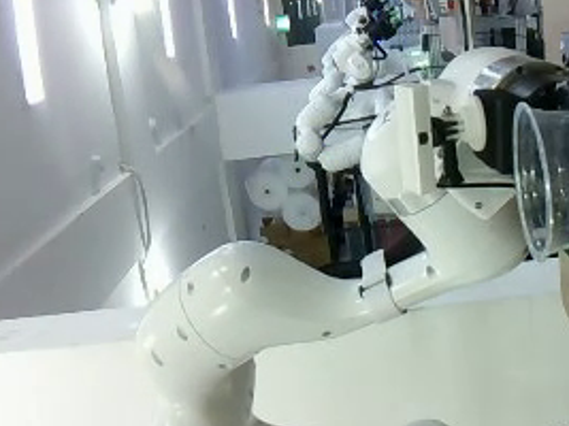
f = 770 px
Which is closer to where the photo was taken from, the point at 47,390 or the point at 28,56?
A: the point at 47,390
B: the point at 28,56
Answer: A
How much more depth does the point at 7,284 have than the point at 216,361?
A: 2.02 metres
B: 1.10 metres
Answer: A
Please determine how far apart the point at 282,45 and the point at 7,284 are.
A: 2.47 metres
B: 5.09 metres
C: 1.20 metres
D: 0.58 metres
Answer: B
